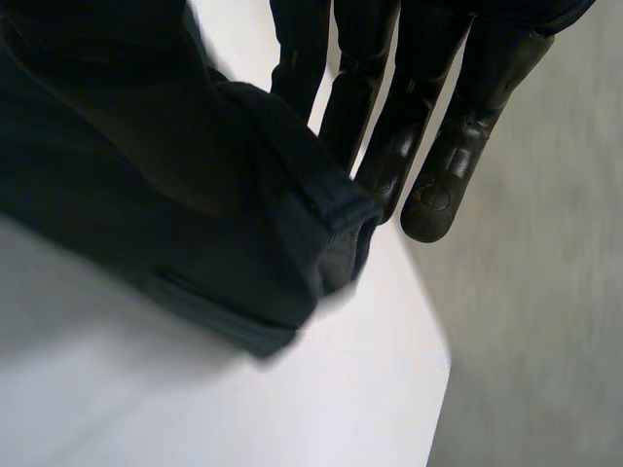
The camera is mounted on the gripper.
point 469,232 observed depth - 60.3 centimeters
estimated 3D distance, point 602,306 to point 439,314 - 23.0 centimeters
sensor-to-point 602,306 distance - 54.5 centimeters
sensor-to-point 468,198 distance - 59.1 centimeters
